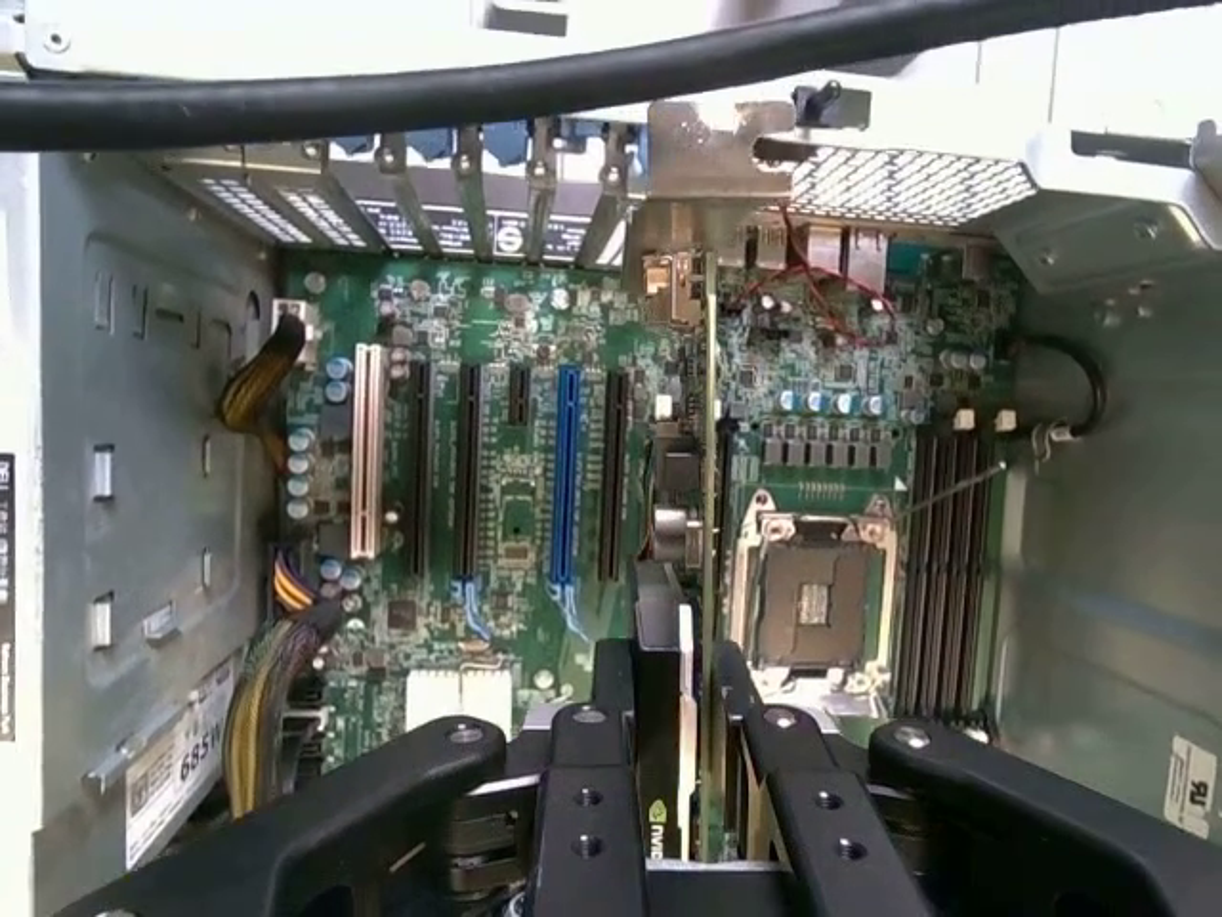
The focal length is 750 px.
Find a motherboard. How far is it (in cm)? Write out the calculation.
Location: (493, 421)
Endpoints: (283, 511), (907, 499)
Apparent span = √((907 - 283)² + (511 - 499)²) = 624 px
Actual span ≈ 27.1 cm
Depth = focal length × actual span / apparent span = 750 × 27.1 / 624 = 32.6 cm
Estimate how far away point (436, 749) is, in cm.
9.9
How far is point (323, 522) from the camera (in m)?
0.310
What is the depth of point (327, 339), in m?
0.307
